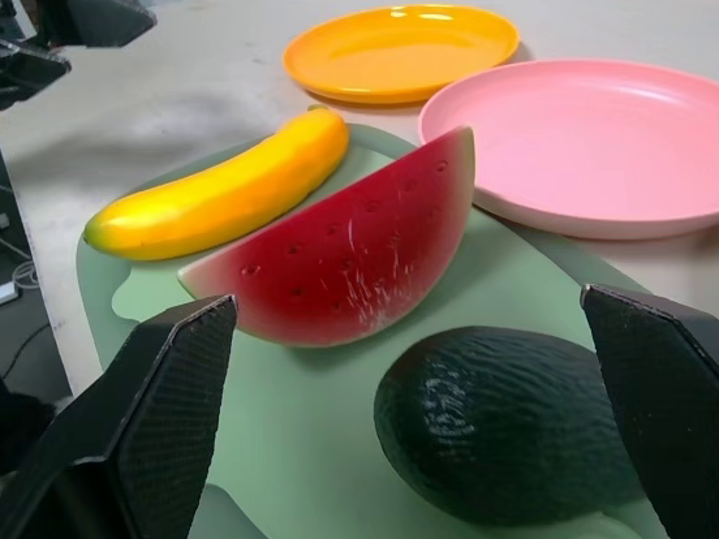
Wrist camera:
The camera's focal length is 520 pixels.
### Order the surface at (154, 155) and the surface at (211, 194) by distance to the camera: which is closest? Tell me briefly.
The surface at (211, 194) is nearer the lens.

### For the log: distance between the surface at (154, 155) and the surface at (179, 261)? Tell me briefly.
~14.8 cm

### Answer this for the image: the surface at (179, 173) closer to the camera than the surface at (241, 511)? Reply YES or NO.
NO

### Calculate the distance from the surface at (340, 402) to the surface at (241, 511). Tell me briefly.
The distance is about 5.1 cm.

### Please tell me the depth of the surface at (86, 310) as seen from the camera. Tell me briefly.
The surface at (86, 310) sits about 25.7 cm away.

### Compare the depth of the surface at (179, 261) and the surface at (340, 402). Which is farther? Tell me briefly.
The surface at (179, 261) is further away.

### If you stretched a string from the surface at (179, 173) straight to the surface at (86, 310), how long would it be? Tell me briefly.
Just about 12.1 cm.

